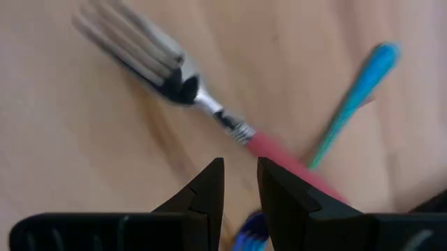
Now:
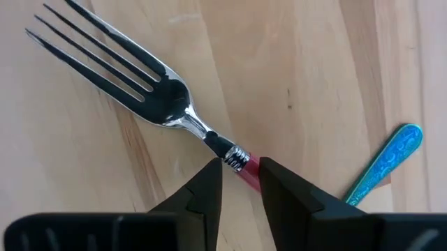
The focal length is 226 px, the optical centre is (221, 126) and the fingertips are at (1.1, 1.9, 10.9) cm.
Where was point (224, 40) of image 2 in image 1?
out of view
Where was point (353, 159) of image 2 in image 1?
[337, 87]
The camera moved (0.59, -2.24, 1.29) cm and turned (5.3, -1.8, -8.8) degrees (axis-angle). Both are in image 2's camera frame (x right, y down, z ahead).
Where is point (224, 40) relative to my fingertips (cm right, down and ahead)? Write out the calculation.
Match in image 1: out of view, so can't triangulate
Estimated depth ≈ 10.9 cm
Right of the camera = (x - centre x) · depth / focal length = (224 - 221) · 10.9 / 226 = 0.1 cm
Down from the camera = (y - centre y) · depth / focal length = (40 - 126) · 10.9 / 226 = -4.1 cm
From the fingertips = (right, down, depth) - fingertips = (0.1, -4.1, 10.9) - (1.1, 1.9, 10.9) = (-1.0, -6.0, 0.0) cm
Between the fingers? no
